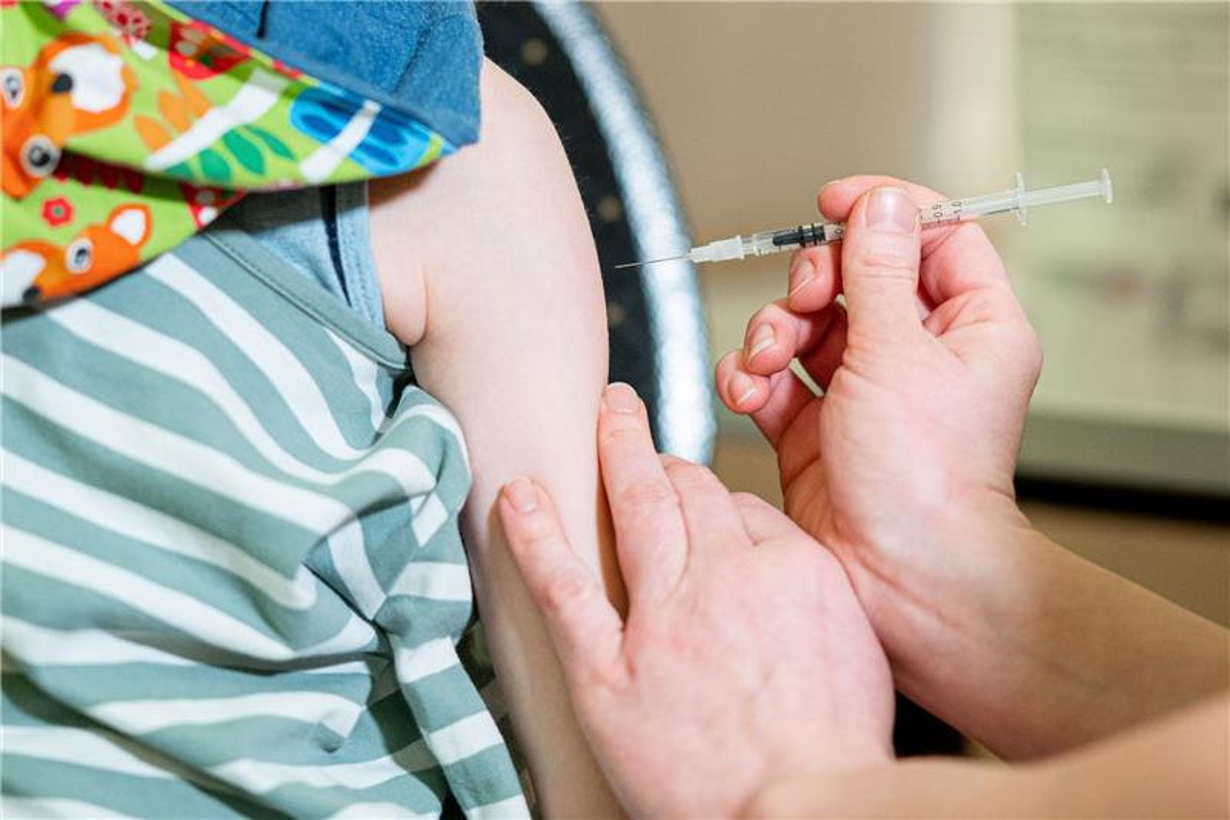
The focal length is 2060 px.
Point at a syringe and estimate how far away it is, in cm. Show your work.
Pixel: (926, 219)
Edge pixels: (617, 265), (1106, 186)
Span in the image = sqrt((1106 - 617)^2 + (265 - 186)^2) = 495 px
True span ≈ 13.0 cm
Depth = focal length * true span / span in the image = 2060 * 13.0 / 495 = 54.1 cm
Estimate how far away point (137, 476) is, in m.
0.44
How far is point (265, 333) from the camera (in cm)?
45.7
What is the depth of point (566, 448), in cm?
49.1
